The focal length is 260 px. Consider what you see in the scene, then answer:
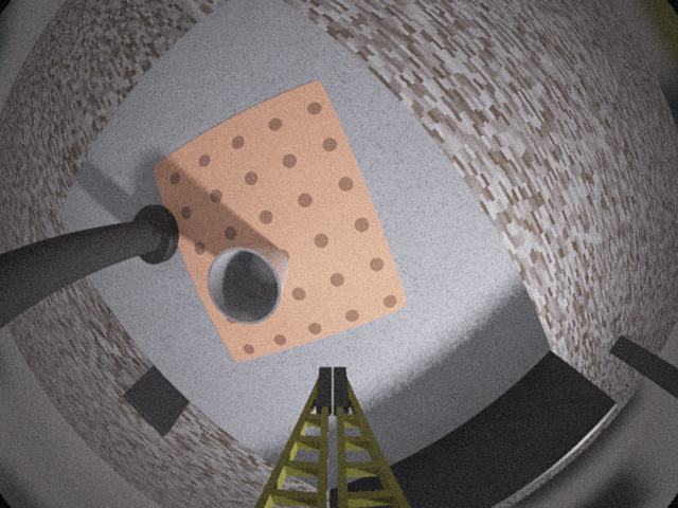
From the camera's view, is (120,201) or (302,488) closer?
(120,201)

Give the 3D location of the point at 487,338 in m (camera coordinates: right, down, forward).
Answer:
(0.245, 0.138, 0.361)

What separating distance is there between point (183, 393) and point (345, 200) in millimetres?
459

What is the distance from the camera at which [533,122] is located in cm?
101.6

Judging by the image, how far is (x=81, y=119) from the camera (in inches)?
38.46

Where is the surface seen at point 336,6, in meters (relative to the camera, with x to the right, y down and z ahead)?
(-0.014, -1.302, 0.916)

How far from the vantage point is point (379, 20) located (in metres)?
0.933

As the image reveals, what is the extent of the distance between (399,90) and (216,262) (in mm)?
1164

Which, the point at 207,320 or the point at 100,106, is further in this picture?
the point at 100,106

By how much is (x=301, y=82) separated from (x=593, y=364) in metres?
2.782

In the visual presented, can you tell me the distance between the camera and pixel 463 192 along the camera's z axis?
1.054 ft

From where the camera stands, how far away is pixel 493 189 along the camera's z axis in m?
1.090

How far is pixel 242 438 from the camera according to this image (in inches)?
15.82

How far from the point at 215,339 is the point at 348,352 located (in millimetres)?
208

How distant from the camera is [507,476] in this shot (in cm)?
25.3

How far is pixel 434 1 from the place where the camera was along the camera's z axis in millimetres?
891

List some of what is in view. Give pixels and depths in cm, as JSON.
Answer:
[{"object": "cup", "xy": [248, 283], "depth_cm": 31.5}]

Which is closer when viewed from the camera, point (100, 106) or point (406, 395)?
point (406, 395)
